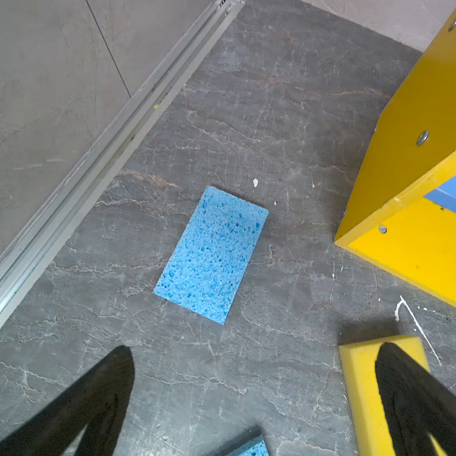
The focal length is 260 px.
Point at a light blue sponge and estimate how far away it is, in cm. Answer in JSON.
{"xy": [202, 274], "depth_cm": 25.7}
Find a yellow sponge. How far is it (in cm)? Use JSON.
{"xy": [359, 353], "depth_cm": 22.8}
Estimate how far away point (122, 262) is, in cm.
26.8
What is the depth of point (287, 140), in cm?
33.4
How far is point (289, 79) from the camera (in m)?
0.370
